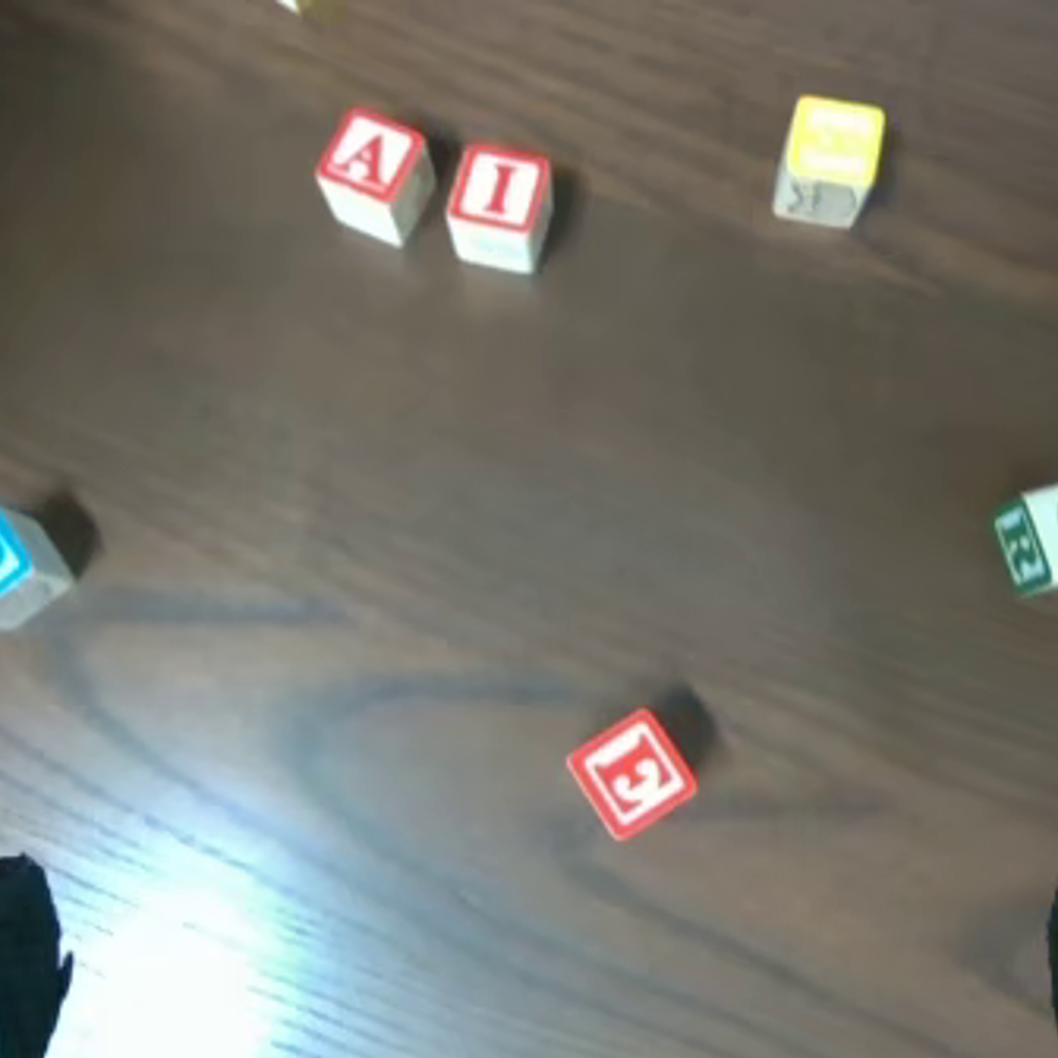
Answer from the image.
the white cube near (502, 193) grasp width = 34 mm
